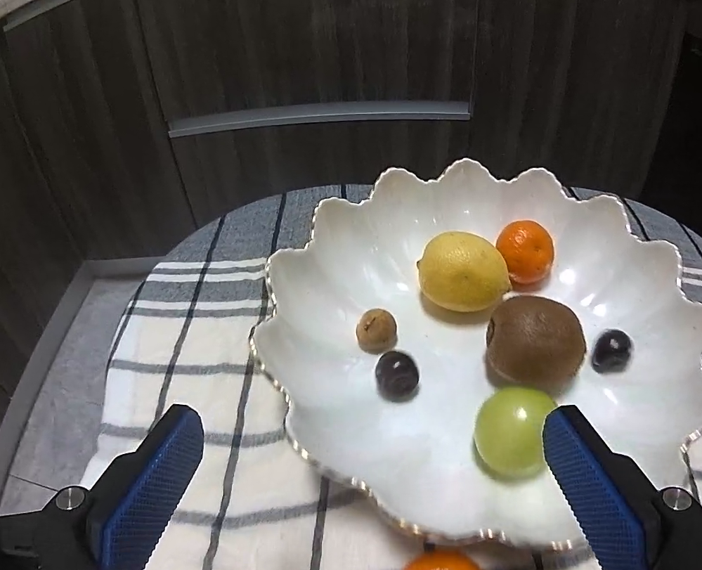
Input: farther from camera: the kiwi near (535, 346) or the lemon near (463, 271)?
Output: In terms of distance to the camera, between the kiwi near (535, 346) and the lemon near (463, 271) the larger belongs to the lemon.
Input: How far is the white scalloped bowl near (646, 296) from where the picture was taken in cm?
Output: The white scalloped bowl near (646, 296) appears at a camera distance of 26.0 cm.
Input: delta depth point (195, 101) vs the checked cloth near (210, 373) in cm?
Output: Point (195, 101) sits deeper in the scene than the checked cloth near (210, 373), by 44.9 cm.
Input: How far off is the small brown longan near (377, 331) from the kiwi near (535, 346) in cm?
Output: The kiwi near (535, 346) and the small brown longan near (377, 331) sit about 9.9 cm from each other.
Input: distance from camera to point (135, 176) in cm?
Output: The camera is separated from point (135, 176) by 85.4 cm.
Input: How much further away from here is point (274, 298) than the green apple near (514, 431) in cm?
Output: Relative to the camera, point (274, 298) is deeper than the green apple near (514, 431) by 6.0 cm.
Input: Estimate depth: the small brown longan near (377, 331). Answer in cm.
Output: The z-distance from the camera to the small brown longan near (377, 331) is 27.5 cm.
